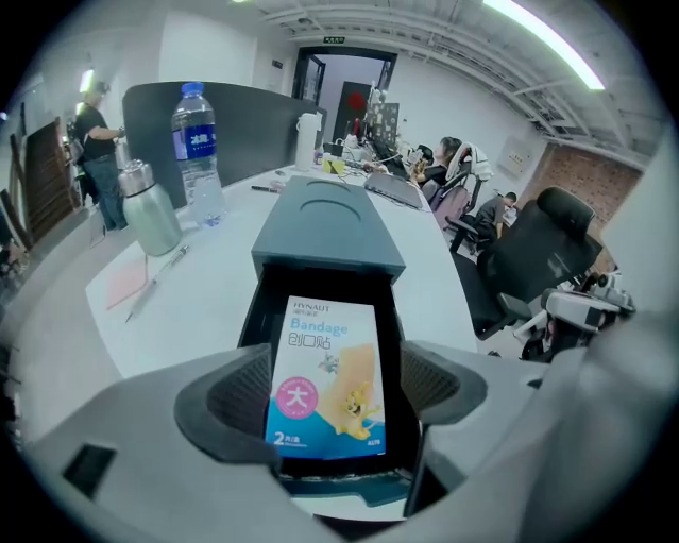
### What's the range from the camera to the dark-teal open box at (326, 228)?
I'd estimate 172 millimetres.

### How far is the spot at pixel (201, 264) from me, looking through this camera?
The camera is 186 millimetres from the spot at pixel (201, 264).

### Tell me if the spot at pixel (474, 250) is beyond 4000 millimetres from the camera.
nope

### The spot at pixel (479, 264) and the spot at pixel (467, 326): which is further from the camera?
It's the spot at pixel (479, 264).

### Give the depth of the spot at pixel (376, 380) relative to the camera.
The camera is 120 millimetres from the spot at pixel (376, 380).

